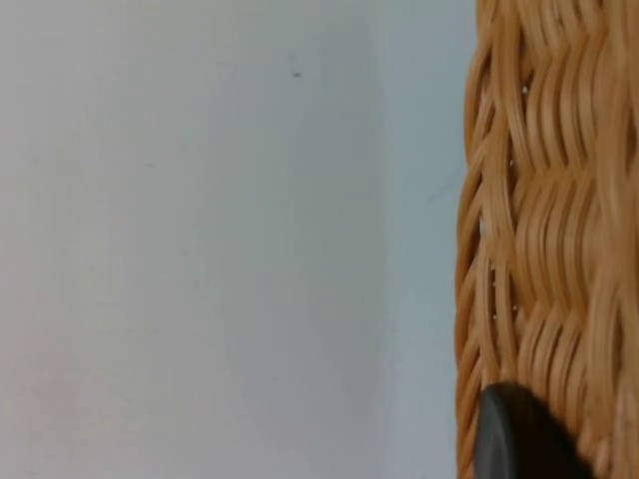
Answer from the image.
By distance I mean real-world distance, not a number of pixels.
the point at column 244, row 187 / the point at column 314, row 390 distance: 0.114 meters
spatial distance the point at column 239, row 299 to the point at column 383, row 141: 0.116 meters
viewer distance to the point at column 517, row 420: 0.097 meters
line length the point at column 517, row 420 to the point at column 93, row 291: 0.239 meters
